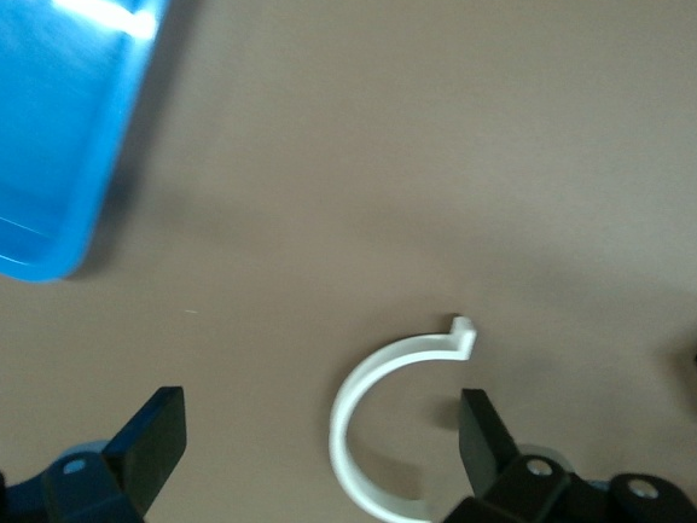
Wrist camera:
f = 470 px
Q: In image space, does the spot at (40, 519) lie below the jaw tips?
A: Yes.
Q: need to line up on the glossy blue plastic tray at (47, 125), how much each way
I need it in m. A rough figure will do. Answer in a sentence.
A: Move 0.20 meters to the left and 0.13 meters up to align with the glossy blue plastic tray at (47, 125).
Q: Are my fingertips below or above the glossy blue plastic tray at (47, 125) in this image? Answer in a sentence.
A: In the image, the fingertips are below the glossy blue plastic tray at (47, 125).
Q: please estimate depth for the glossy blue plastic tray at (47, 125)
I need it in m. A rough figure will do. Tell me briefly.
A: 0.32 meters or so.
